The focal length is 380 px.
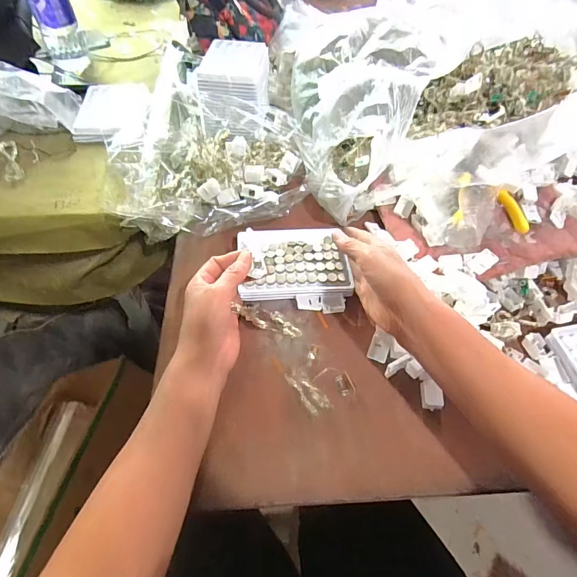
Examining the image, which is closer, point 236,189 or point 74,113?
point 236,189

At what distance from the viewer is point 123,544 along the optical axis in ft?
0.780

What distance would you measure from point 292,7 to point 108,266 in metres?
0.627

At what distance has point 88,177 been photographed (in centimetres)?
50.1

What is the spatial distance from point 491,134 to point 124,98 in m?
0.545

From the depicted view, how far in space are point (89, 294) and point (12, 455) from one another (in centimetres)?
40.7

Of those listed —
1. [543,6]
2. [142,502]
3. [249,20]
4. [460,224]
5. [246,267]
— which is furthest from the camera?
[543,6]

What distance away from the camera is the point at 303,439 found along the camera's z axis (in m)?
0.346

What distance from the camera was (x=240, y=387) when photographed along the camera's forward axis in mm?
372

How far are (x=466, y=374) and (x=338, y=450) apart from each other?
13.0 centimetres

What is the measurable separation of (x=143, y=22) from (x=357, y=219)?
712 millimetres

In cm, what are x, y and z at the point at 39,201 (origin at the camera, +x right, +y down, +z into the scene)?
(-30.5, -10.7, 46.4)

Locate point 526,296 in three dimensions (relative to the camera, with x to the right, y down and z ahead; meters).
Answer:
(0.272, 0.009, 0.432)

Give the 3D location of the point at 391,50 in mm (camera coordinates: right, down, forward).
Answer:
(142, -329, 523)

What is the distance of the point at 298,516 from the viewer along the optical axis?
1.703 ft

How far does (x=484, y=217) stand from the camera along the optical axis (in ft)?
1.493

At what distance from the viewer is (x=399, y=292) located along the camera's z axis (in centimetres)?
31.6

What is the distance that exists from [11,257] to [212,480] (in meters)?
0.407

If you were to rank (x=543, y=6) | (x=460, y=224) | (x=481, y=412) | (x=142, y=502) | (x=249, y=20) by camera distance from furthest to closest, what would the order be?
1. (x=543, y=6)
2. (x=249, y=20)
3. (x=460, y=224)
4. (x=481, y=412)
5. (x=142, y=502)

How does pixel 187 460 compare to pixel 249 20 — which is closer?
pixel 187 460

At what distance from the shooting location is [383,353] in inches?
15.55

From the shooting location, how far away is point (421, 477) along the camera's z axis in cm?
33.1

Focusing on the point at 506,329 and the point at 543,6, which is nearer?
the point at 506,329
